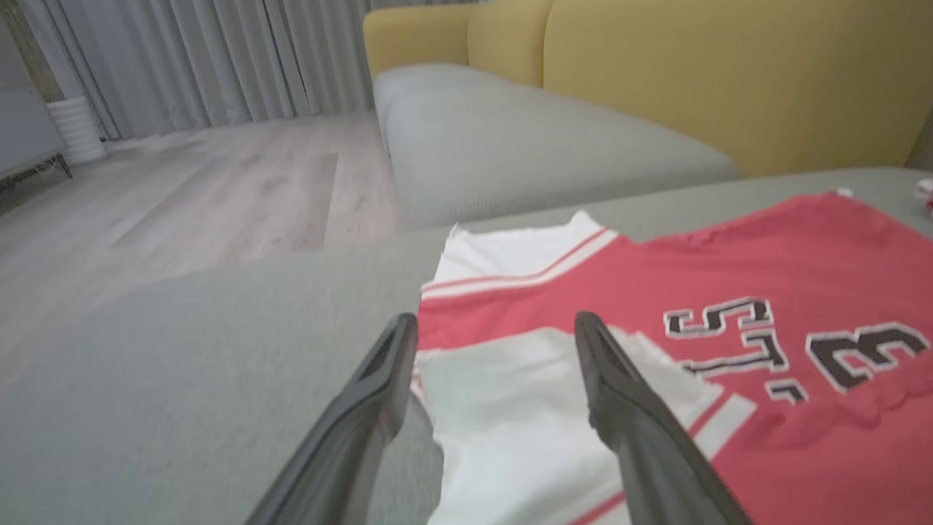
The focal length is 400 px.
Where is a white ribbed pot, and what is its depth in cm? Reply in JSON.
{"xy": [69, 112], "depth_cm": 211.1}
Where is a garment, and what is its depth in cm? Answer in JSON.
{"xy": [803, 308], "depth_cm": 23.2}
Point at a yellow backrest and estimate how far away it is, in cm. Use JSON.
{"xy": [791, 74], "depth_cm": 60.5}
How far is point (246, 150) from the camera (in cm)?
227.6
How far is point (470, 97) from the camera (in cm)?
113.0
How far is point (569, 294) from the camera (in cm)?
26.3
